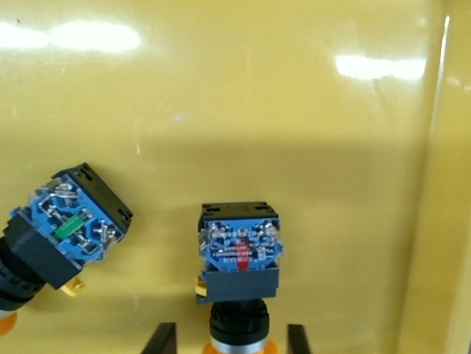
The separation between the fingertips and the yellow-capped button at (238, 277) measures 3 centimeters.
